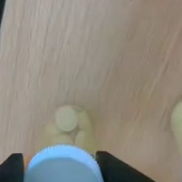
Question: What is the depth value of pixel [97, 142] in millimeters? A rough figure will do. Answer in JSON.
Answer: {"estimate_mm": 156}

Question: Need depth of pixel [178, 5] from the camera. Answer in millimeters. A rough figure will do. Answer in JSON.
Answer: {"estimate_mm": 138}

Question: Distance between pixel [85, 64] and pixel [25, 140] please
Answer in millimeters. A rough figure will do. Answer in JSON.
Answer: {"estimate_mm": 54}

Question: What's the depth to pixel [25, 140] in millimeters? A rough figure will do. Answer in JSON.
Answer: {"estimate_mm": 160}

Question: How far apart are pixel [181, 23] and pixel [107, 143] in real space, point to point in millimeters? A rough figure will do. Answer in JSON.
Answer: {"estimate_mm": 65}

Question: What's the camera depth reading for pixel [85, 64] in millimeters? A rough figure will do. Answer in JSON.
Answer: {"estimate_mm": 148}

Question: Could you estimate how far pixel [181, 23] is from the camera in millimeters? A rough figure will do. Answer in JSON.
Answer: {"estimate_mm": 140}

Question: What is the depth value of pixel [133, 38] in millimeters? A rough figure will do. Answer in JSON.
Answer: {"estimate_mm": 143}

